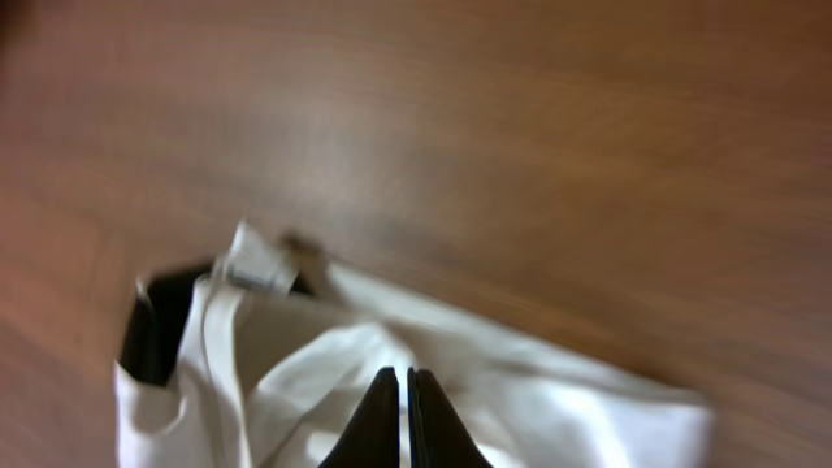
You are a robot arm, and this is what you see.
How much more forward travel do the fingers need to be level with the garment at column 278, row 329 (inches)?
About 3.0in
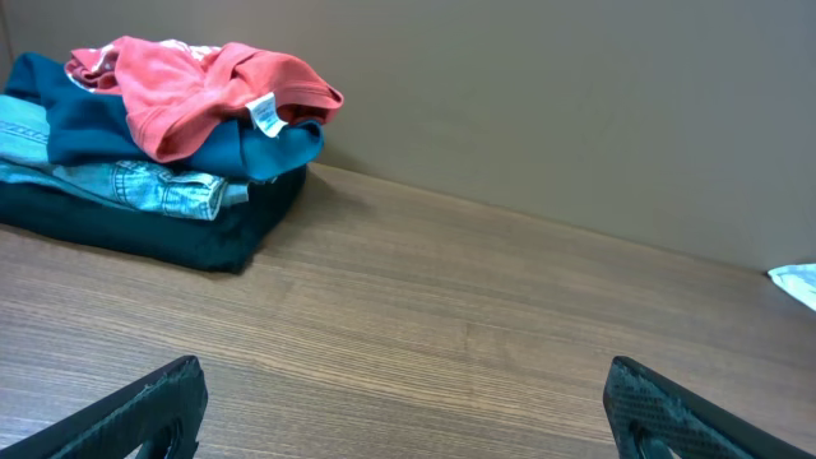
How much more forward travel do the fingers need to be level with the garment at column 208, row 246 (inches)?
About 9.5in
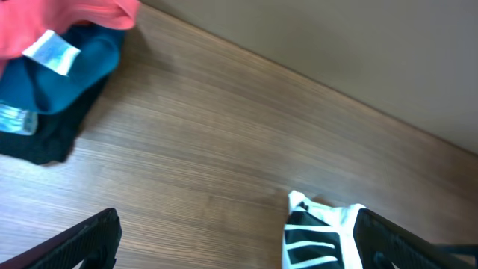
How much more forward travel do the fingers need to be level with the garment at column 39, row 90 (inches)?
About 7.3in
